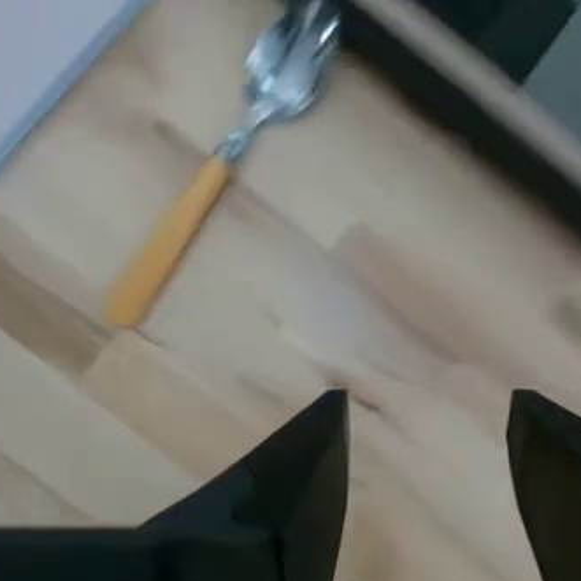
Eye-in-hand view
Should a planner that only sees the left half of the picture be able to grasp the orange handle? Yes.
In the camera image, with column numbers increasing leftward, does the orange handle have a larger or smaller column number than the gripper? Larger.
